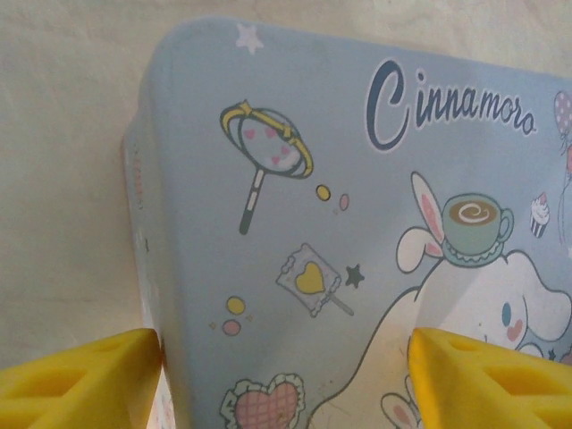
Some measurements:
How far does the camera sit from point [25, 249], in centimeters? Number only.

11.0

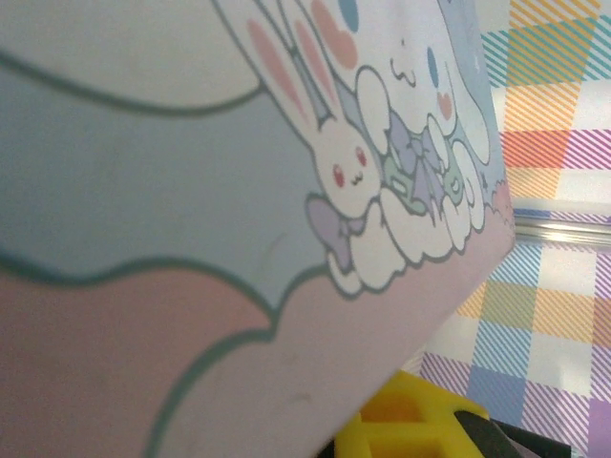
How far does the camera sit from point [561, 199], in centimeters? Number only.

67.6

